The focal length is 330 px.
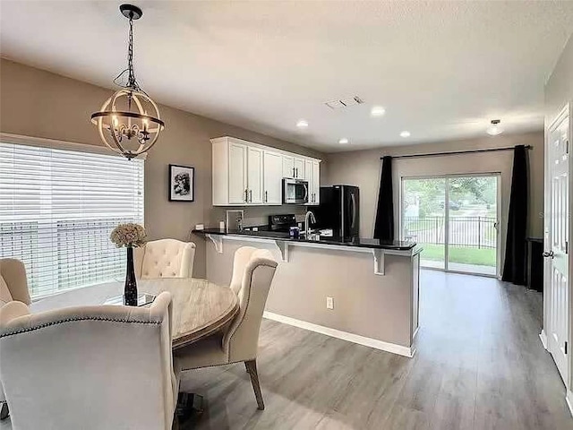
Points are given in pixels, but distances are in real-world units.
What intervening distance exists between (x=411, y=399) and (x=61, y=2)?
3.39m

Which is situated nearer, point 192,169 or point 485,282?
point 192,169

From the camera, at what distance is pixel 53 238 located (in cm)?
302

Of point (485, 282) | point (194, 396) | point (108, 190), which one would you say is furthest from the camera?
point (485, 282)

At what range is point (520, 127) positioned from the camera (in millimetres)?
5102

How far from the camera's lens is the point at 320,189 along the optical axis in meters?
6.79

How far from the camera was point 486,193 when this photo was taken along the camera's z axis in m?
6.07

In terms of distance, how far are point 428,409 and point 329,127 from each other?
3937mm

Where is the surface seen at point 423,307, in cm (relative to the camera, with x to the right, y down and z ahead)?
(180, 121, 432)

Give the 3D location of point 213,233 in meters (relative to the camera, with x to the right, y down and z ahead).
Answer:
(-0.94, 0.24, 4.23)

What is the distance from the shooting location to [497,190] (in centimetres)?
594

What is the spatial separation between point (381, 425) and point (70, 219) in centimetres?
312

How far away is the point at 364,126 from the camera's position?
5.05m

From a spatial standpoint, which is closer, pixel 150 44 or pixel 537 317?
pixel 150 44

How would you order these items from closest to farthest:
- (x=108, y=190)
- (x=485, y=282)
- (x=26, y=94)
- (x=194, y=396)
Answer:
1. (x=194, y=396)
2. (x=26, y=94)
3. (x=108, y=190)
4. (x=485, y=282)

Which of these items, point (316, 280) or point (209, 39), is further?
point (316, 280)

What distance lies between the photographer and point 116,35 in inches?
90.7

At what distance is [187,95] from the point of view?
11.7 feet

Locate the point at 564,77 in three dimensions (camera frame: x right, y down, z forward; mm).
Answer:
(2108, -1042, 2504)

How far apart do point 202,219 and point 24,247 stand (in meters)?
1.99

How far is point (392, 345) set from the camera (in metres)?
3.11

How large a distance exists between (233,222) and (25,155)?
2640 millimetres

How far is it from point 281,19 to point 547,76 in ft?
8.51
